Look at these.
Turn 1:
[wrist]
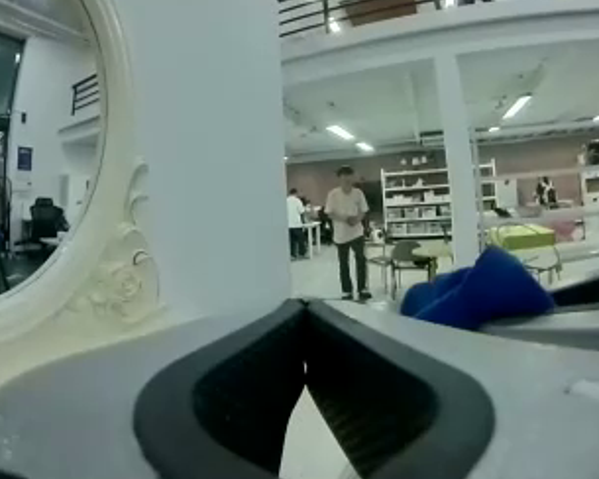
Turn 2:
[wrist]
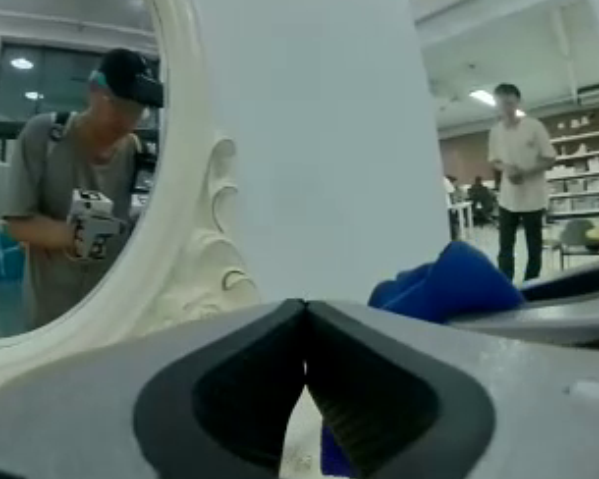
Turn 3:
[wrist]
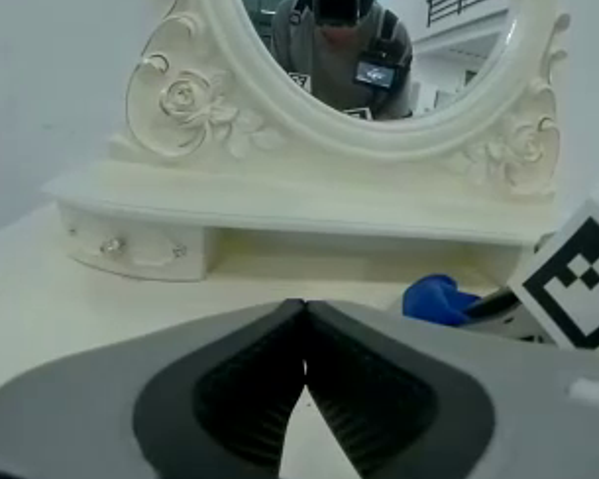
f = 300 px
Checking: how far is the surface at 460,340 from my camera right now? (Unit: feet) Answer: 0.3 feet
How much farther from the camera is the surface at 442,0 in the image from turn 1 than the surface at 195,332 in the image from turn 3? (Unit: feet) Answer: 7.3 feet
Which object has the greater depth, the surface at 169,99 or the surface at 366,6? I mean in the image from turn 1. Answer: the surface at 366,6
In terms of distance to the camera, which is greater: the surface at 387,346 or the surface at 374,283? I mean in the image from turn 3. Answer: the surface at 374,283
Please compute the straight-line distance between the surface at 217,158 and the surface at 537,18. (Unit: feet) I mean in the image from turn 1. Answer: 10.8 feet
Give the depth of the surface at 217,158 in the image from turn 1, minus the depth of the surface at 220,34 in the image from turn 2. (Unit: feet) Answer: 1.5 feet
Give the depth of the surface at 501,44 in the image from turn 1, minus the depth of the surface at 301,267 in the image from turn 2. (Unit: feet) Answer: 5.0 feet
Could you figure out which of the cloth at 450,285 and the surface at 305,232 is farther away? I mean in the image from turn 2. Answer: the surface at 305,232
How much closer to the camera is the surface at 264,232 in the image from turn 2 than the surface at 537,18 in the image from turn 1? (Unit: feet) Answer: 4.5 feet
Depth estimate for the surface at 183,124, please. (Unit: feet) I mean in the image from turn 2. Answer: 1.1 feet
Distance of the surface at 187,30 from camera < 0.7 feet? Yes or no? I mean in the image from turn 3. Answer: no
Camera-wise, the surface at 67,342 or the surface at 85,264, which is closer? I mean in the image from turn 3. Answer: the surface at 67,342
